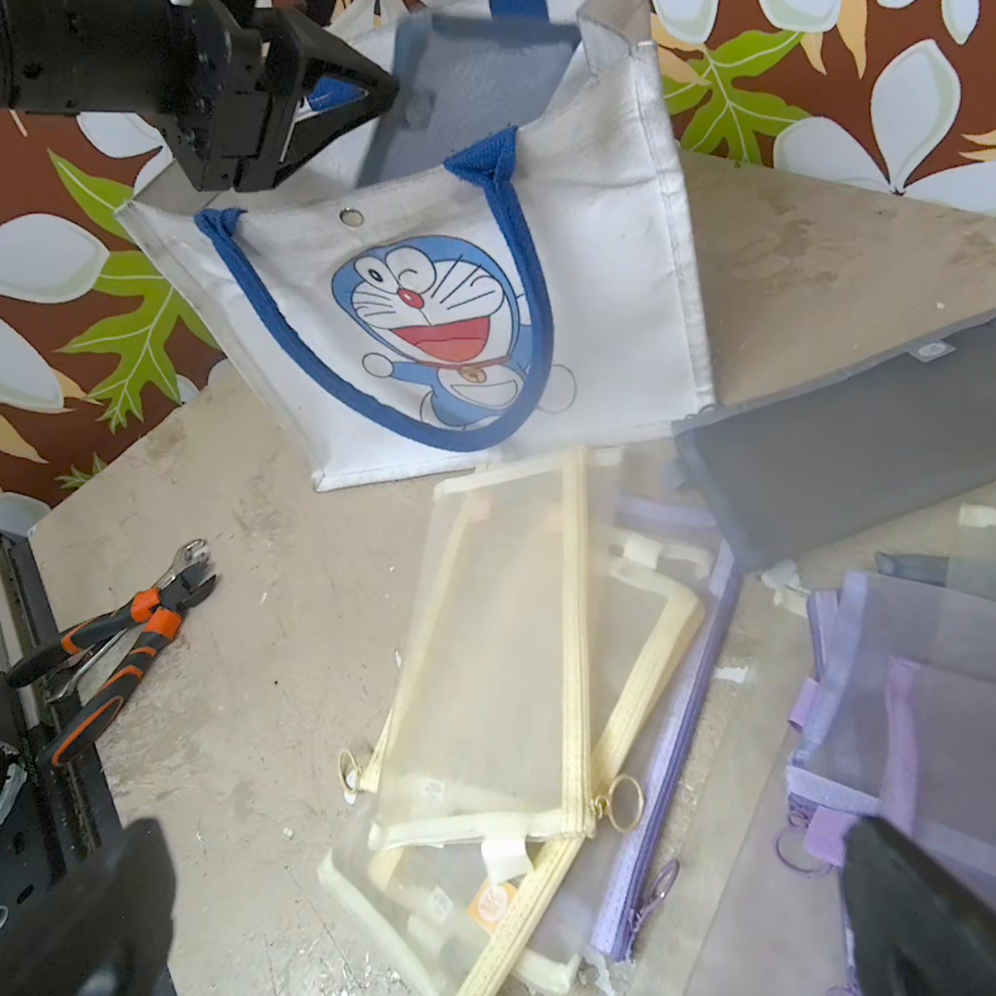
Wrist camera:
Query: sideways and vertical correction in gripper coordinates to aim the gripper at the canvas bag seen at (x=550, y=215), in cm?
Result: 2.2 cm right; 4.2 cm up.
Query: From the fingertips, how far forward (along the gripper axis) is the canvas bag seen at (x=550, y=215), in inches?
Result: Approx. 12.1 in.
